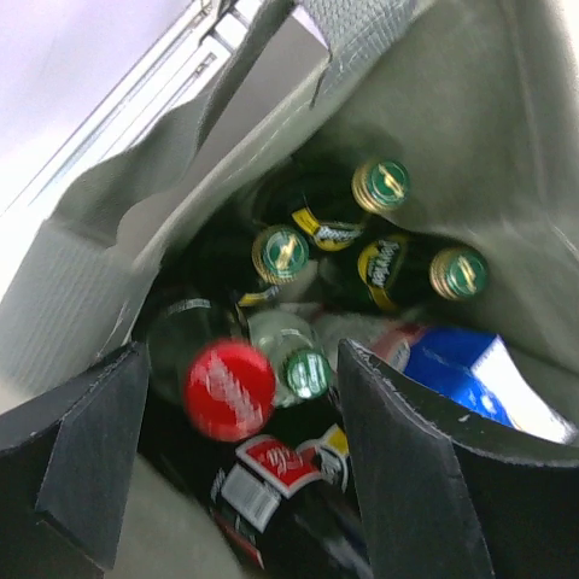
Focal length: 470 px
> If you swept your gaze across the photo from one side edge to the other, which edge, right or left, should you start from to reach the green bottle at [396, 272] as late as possible?
left
> If this photo were placed immediately to the left of another photo, would the bag at [477, 101] be closer to the join than to this photo's outer edge?
yes
> If the box drawn around the green bottle at [396, 272] is expanded until it covers the green cap at [308, 368] too, which vertical edge of the box stays where it was, the left or right one?
right
